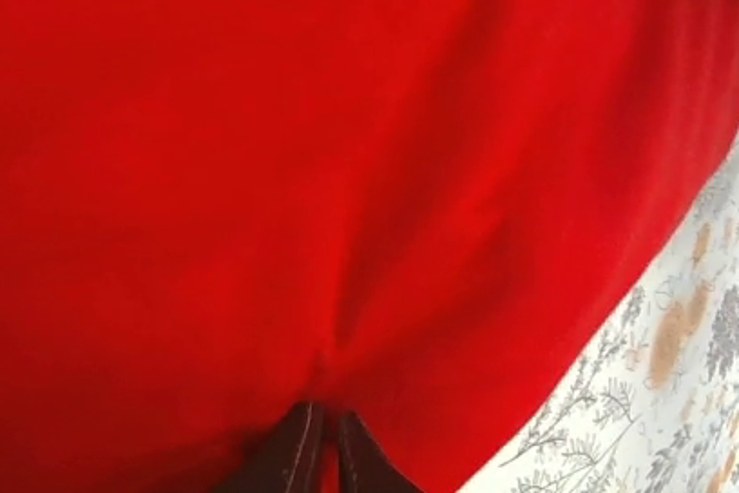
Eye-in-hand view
Would the gripper have to move left or right to meet the red cloth at pixel (136, 174)? Return JSON.

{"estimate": "left"}

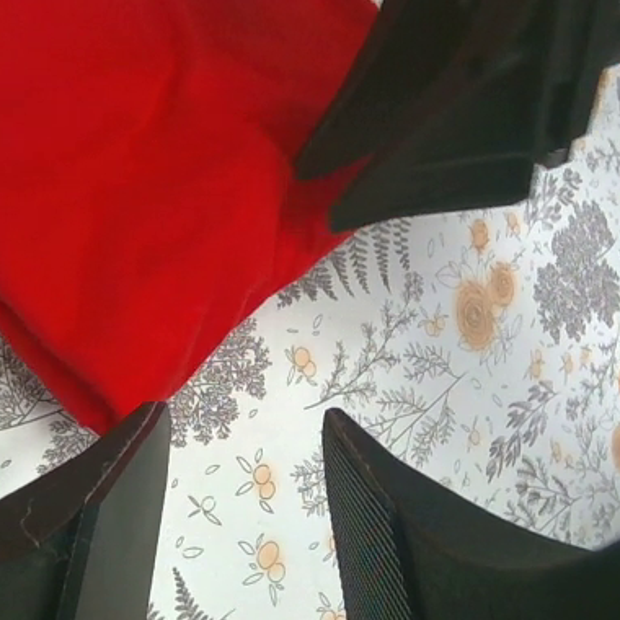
Would the gripper have to move left or right to meet the red cloth at pixel (90, 115)? Return JSON.

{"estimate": "left"}

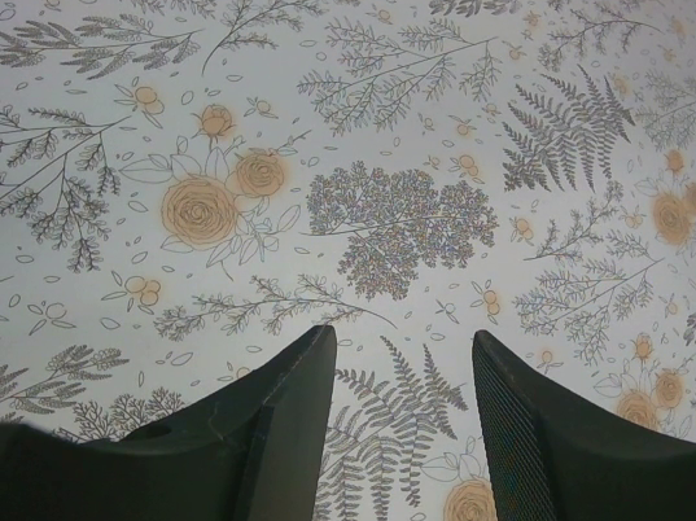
Would the gripper have to move left or right to meet the floral table cloth at pixel (565, 157)? Return JSON.

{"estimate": "right"}

